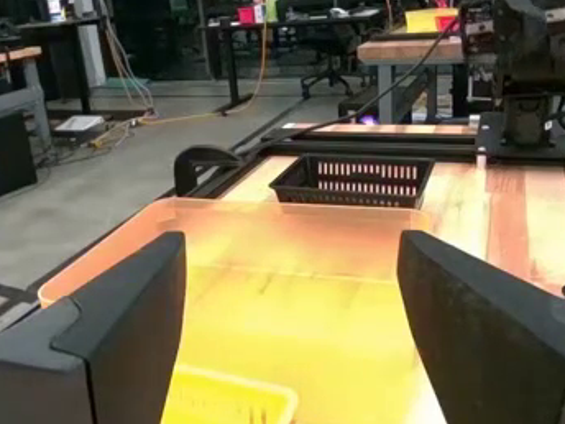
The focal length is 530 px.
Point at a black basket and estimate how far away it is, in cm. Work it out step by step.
Position in the image: (363, 173)
Edge pixels: (278, 177), (426, 183)
Size in the image = √((426 - 278)² + (183 - 177)²) = 148 px
True size ≈ 17.2 cm
Depth = focal length · true size / size in the image = 530 · 17.2 / 148 = 61.6 cm
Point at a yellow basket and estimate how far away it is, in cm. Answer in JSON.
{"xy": [229, 413], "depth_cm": 28.2}
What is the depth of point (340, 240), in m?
0.47
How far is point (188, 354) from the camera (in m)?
0.39
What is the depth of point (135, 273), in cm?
8.4
